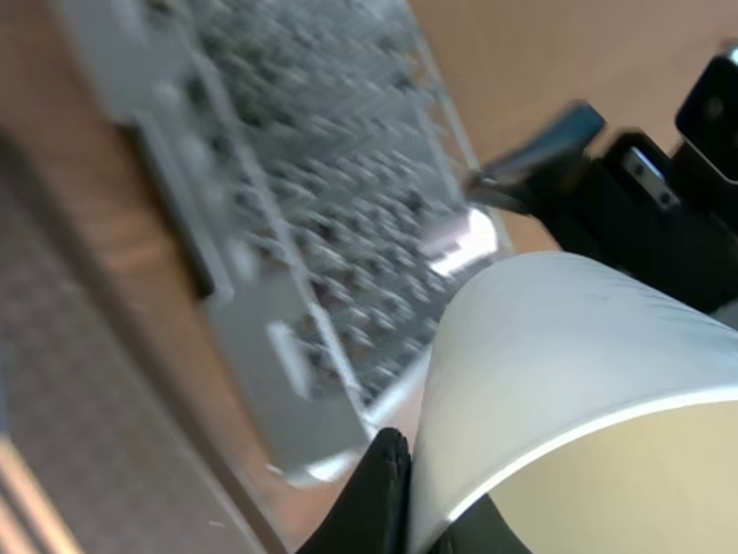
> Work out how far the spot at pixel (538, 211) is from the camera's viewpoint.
0.26m
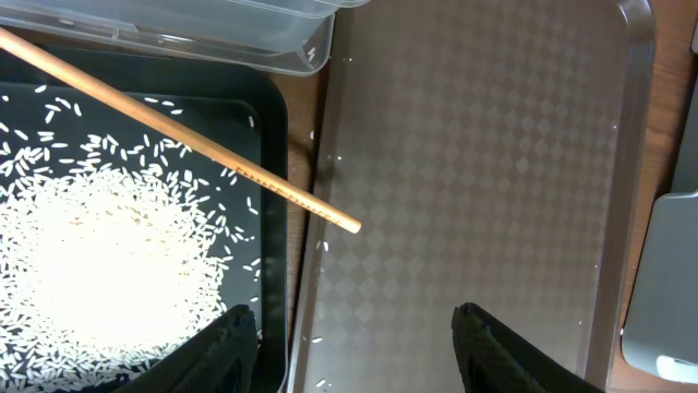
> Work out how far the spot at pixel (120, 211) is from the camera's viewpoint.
0.20m
